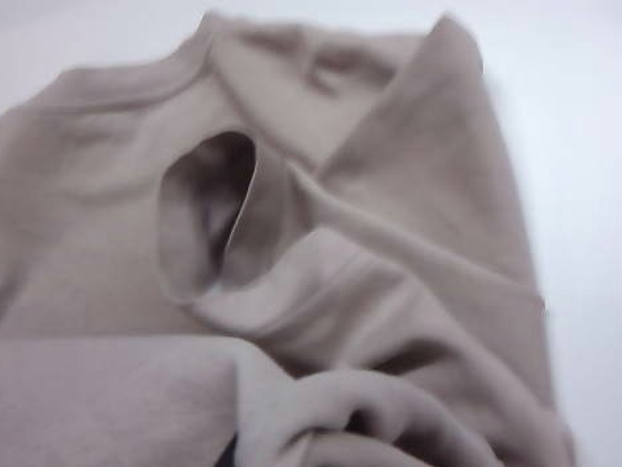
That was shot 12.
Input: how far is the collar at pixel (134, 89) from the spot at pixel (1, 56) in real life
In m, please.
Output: 0.167
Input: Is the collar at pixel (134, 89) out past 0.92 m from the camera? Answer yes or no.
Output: no
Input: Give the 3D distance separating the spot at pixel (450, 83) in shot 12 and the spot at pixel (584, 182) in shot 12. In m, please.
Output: 0.068
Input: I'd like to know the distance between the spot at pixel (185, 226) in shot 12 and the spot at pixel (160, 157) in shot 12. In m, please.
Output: 0.112
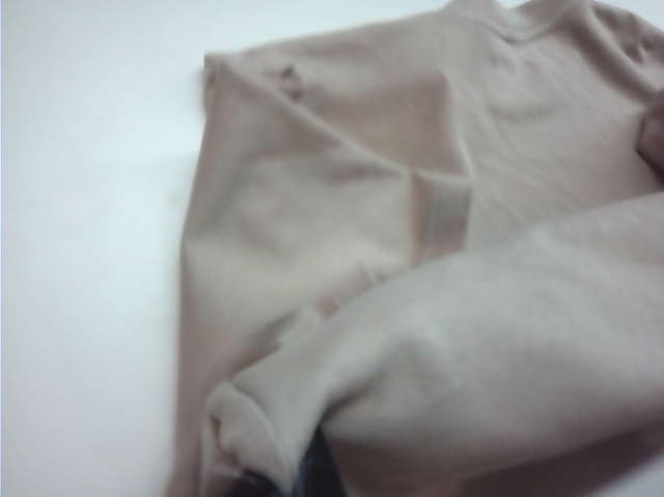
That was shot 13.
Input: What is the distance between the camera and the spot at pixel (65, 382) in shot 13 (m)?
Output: 0.203
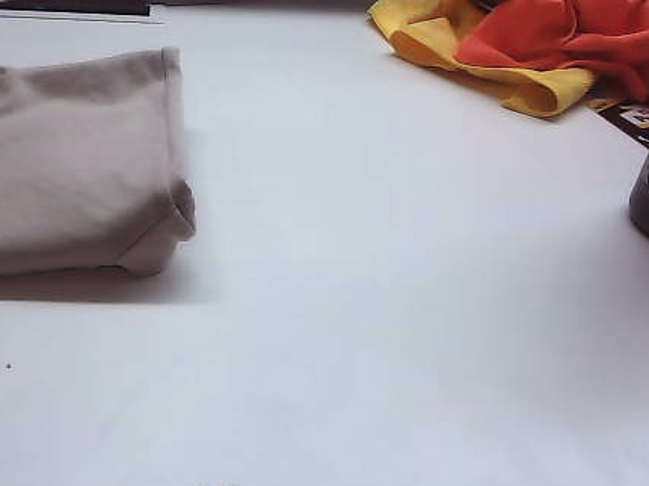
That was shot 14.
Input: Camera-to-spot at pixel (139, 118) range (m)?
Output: 0.409
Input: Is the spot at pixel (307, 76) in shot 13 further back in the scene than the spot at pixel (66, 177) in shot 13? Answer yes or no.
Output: yes
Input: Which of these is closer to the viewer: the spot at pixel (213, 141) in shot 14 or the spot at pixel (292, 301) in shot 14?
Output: spot at pixel (292, 301) in shot 14
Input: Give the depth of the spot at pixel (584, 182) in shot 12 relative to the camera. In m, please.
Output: 0.238
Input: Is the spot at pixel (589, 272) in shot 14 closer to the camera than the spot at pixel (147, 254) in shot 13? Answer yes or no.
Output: no
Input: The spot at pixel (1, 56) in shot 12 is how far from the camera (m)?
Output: 0.469
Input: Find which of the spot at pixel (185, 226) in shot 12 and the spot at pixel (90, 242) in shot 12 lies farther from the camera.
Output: spot at pixel (90, 242) in shot 12
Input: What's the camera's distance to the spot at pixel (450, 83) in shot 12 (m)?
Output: 0.254
